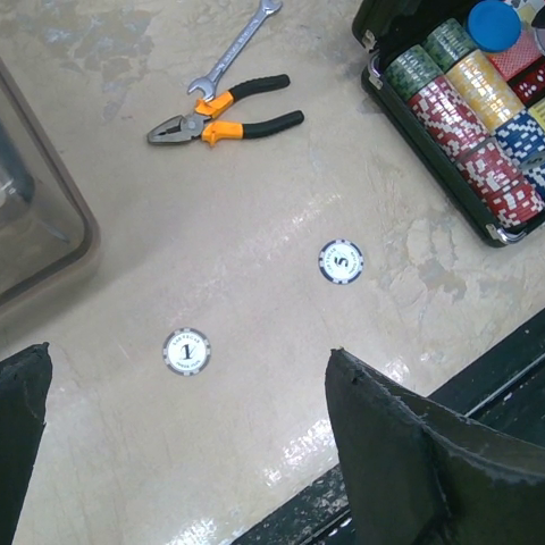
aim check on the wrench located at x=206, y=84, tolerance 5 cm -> No.
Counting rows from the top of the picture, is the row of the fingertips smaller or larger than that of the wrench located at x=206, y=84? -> The row number is larger for the fingertips.
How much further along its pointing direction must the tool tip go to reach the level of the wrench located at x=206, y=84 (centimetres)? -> 35.1 cm from the fingertips.
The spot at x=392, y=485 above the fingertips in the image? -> No.
